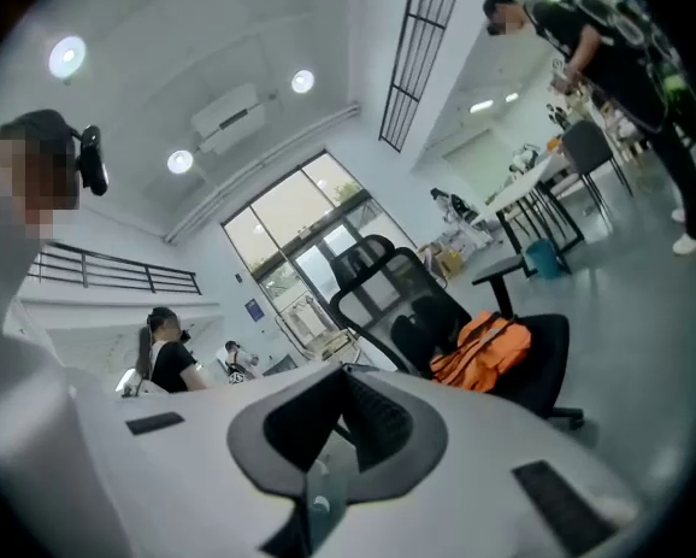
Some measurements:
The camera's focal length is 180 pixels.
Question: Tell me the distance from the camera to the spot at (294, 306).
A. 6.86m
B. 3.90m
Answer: B.

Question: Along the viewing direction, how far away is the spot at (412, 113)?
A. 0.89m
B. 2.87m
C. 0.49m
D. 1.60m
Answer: B.

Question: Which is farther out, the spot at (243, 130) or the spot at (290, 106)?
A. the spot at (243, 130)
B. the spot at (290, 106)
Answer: B.

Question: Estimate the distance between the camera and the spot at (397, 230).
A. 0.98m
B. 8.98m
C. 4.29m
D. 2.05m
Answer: C.

